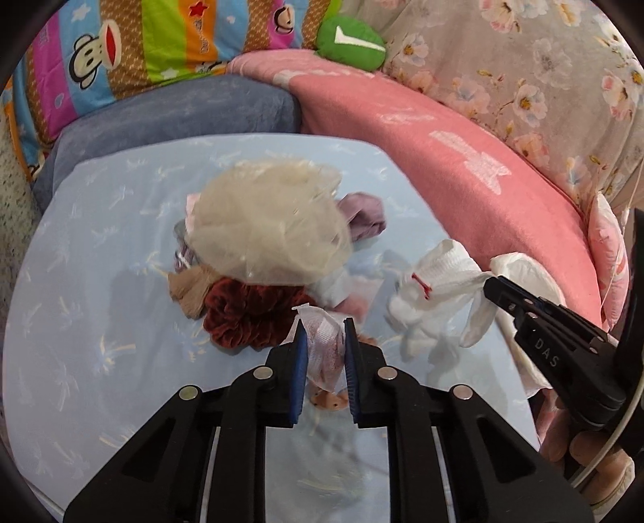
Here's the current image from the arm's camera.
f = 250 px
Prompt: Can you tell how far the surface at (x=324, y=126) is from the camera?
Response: It's about 59.9 centimetres away.

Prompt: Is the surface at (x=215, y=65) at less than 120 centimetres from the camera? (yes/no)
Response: yes

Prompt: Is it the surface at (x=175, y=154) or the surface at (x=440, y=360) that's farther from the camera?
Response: The surface at (x=175, y=154) lies farther out.

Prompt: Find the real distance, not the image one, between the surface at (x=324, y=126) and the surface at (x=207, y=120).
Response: I get 31.0 centimetres.

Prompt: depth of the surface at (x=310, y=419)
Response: 16.6 centimetres, roughly.

